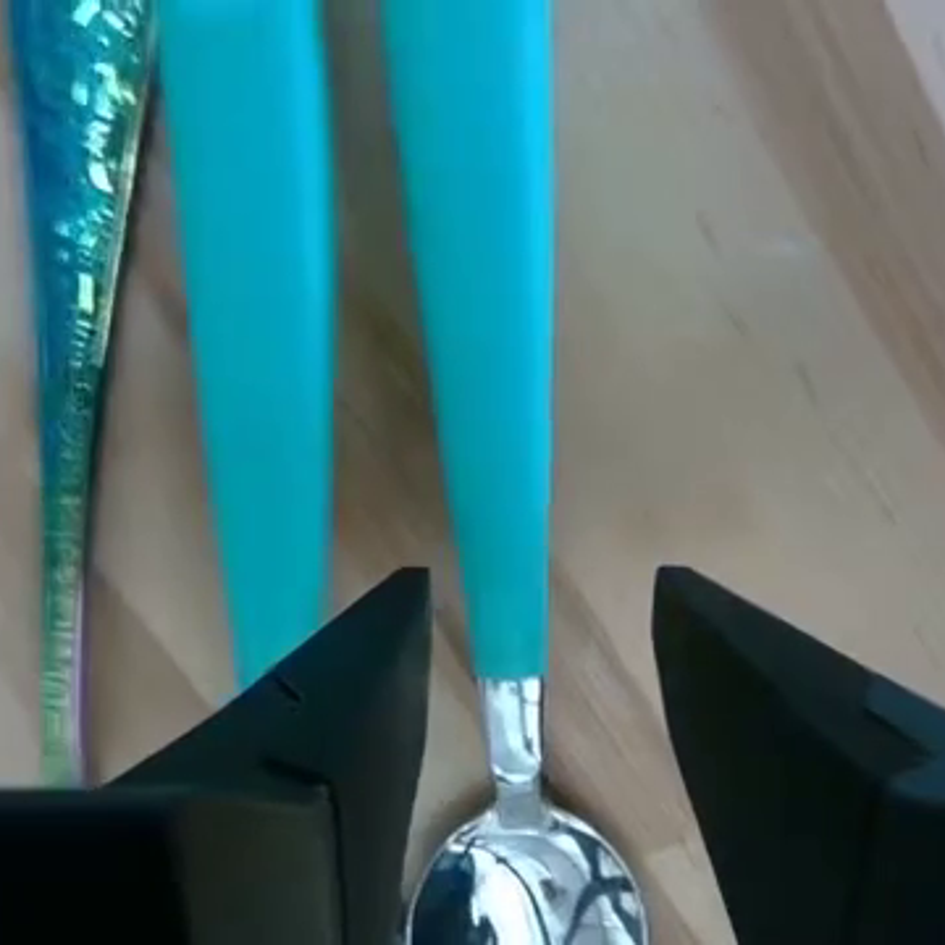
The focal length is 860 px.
Suppose something hits the thin iridescent handle seen at (80, 95) on the side opposite the teal handle seen at (242, 90). Does the thin iridescent handle seen at (80, 95) move right or left in the image?
right
Sideways bump of the thin iridescent handle seen at (80, 95) with the gripper: leading edge is right or left, camera view?
left
